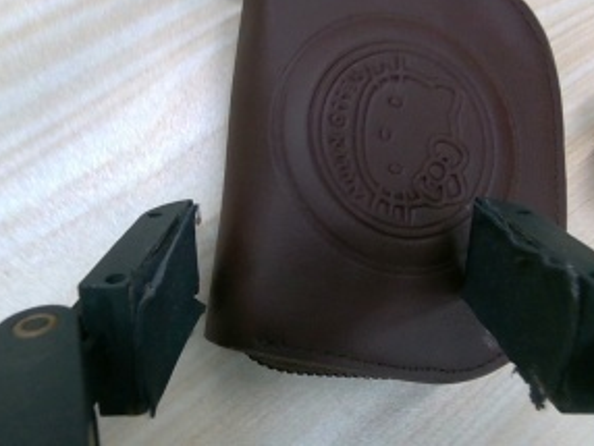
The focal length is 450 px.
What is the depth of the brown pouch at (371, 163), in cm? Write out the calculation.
Physical span: about 8.6 cm
Edge pixels: (227, 148), (566, 185)
Apparent span = sqrt((566 - 227)^2 + (185 - 148)^2) = 341 px
Distance = focal length * physical span / apparent span = 450 * 8.6 / 341 = 11.3 cm
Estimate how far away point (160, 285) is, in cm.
7.3
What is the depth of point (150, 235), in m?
0.079
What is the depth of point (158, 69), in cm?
12.5
